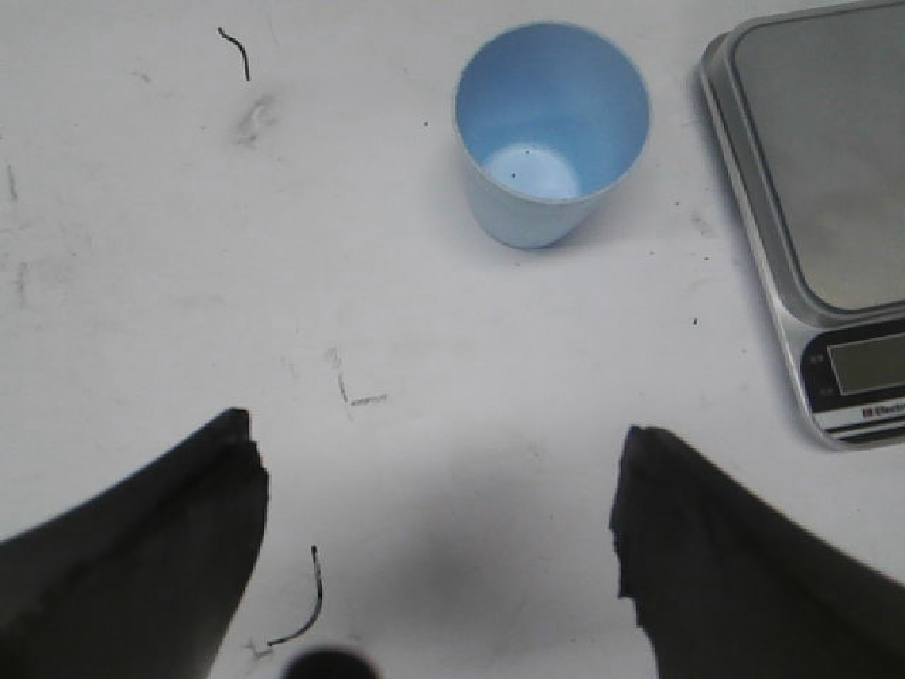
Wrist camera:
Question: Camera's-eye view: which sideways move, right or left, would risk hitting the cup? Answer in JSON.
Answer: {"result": "right"}

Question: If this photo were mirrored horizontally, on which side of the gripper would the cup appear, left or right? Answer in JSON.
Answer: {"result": "left"}

